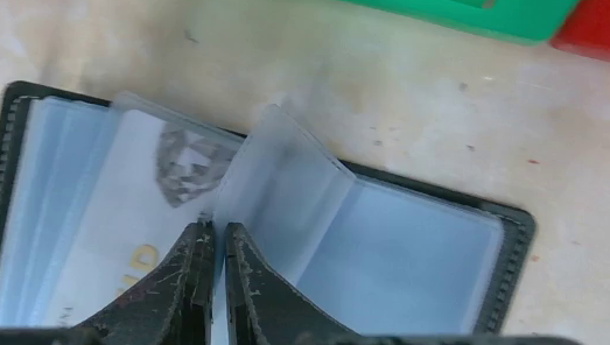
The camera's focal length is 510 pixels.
In this picture, how far from the camera is the point at (257, 30)?
a. 0.54 metres
b. 0.29 metres
c. 0.16 metres
Answer:
c. 0.16 metres
the point at (596, 87) further than 0.4 metres from cam
a. Yes
b. No
Answer:
b. No
closer to camera: the point at (186, 263) or the point at (334, 182)?
a. the point at (186, 263)
b. the point at (334, 182)
Answer:
a. the point at (186, 263)
At what distance from the camera does the point at (197, 244) appear?
a. 0.07 metres
b. 0.04 metres
c. 0.12 metres
Answer:
c. 0.12 metres
how far away is the point at (581, 315) from the camera in this shot
a. 0.16 metres
b. 0.10 metres
Answer:
a. 0.16 metres
Estimate the distance from the camera to the point at (495, 103).
a. 0.15 metres
b. 0.27 metres
c. 0.09 metres
Answer:
a. 0.15 metres
